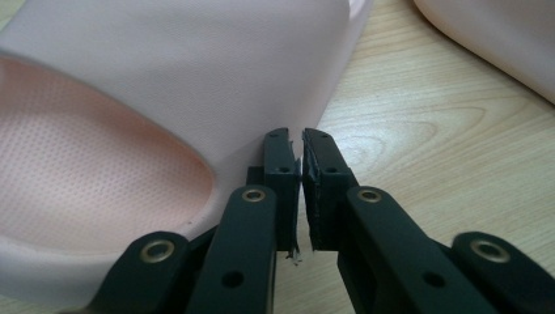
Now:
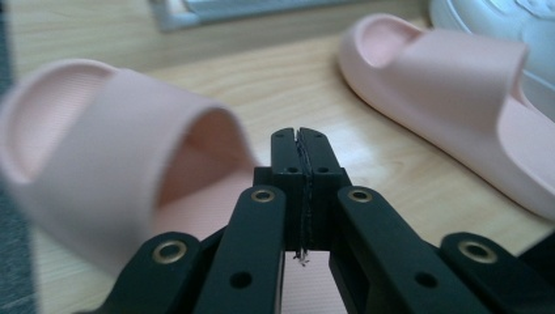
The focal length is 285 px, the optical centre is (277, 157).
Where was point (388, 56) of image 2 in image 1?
out of view
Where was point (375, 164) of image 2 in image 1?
[448, 108]
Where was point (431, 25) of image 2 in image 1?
out of view
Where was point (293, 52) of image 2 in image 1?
out of view
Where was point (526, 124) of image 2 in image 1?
out of view
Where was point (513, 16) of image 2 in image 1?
out of view
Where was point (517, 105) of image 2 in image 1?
out of view
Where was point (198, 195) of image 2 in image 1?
hidden
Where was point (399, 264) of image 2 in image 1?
on the gripper
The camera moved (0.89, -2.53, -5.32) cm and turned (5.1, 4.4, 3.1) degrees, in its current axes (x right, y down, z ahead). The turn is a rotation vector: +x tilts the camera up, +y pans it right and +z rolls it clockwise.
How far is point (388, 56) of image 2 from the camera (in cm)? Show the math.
In image 1: out of view, so can't triangulate
Estimated depth ≈ 27.1 cm
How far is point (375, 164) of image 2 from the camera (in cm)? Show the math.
In image 1: (448, 108)
Lens distortion: small
Corrected for the turn = (448, 108) rotated by (-5.1, -4.4, -3.1) degrees = (416, 127)
Shift in x = 416 - 375 = 41 px
Pixels from centre = 416 - 277 = 139 px
Depth = (focal length · move right - pixels from centre · move ahead) / shift = (285 · 0.89 - 139 · (-5.32)) / 41 = (253.65 - (-739.48)) / 41 = 993.13 / 41 = 24.2 cm
